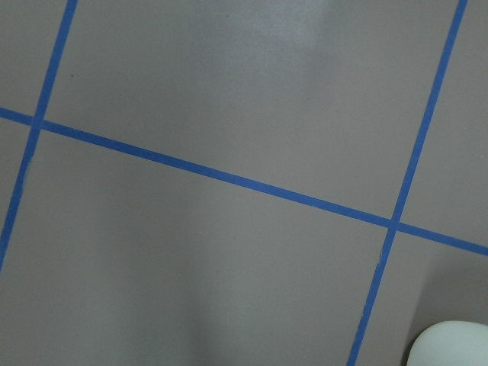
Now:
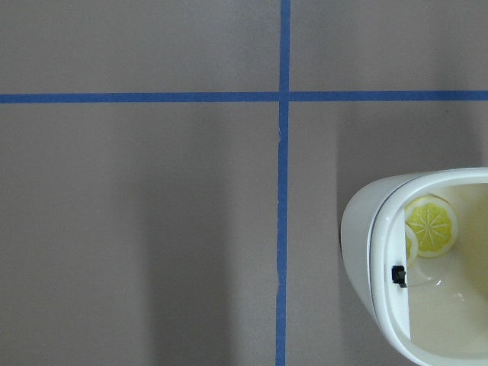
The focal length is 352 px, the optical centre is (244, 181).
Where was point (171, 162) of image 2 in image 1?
[278, 255]
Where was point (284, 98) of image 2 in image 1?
[394, 227]
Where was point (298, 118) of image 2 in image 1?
[400, 247]
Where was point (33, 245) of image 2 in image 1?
[120, 300]
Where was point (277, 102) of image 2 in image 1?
[386, 228]
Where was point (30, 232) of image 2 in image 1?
[120, 287]
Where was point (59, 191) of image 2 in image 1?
[162, 254]
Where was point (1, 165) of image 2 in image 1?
[109, 214]
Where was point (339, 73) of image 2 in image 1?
[444, 218]
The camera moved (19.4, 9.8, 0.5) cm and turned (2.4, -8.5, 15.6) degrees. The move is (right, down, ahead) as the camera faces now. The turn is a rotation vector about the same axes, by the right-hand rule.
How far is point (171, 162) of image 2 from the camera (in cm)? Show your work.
In image 1: (278, 255)
Lens distortion: small
With the camera's turn undone = (278, 255) rotated by (-2.4, 8.5, -15.6) degrees = (354, 253)
Parallax in x = 354 - 171 = 183 px
Pixels from centre = 354 - 244 = 110 px
Depth = (focal length × move right - pixels from centre × move ahead) / parallax = (352 × 19.4 - 110 × 0.5) / 183 = (6828.8 - 55) / 183 = 6773.8 / 183 = 37.0 cm
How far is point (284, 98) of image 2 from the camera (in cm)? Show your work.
In image 1: (394, 227)
Lens distortion: small
With the camera's turn undone = (394, 227) rotated by (-2.4, 8.5, -15.6) degrees = (470, 193)
Parallax in x = 470 - 284 = 186 px
Pixels from centre = 470 - 244 = 226 px
Depth = (focal length × move right - pixels from centre × move ahead) / parallax = (352 × 19.4 - 226 × 0.5) / 186 = (6828.8 - 113) / 186 = 6715.8 / 186 = 36.1 cm
